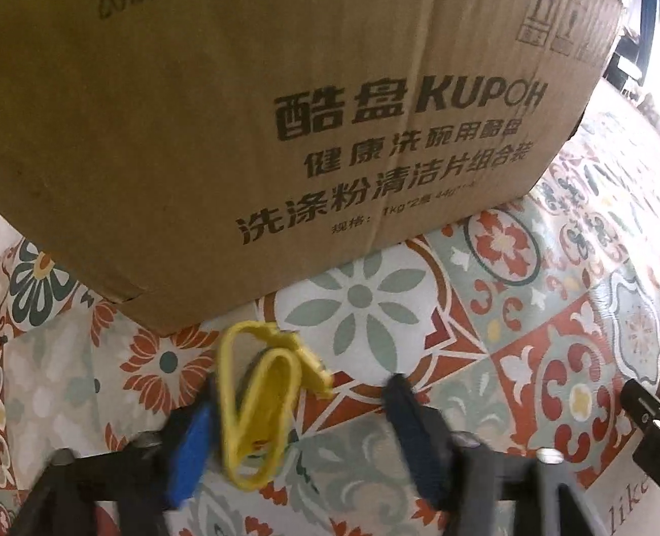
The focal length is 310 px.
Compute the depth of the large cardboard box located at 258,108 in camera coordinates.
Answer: 0.059 metres
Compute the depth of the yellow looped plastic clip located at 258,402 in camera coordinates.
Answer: 0.109 metres
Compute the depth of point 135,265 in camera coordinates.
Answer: 0.079 metres
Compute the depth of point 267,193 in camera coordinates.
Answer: 0.083 metres
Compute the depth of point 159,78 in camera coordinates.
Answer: 0.042 metres
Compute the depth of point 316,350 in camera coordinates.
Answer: 0.127 metres
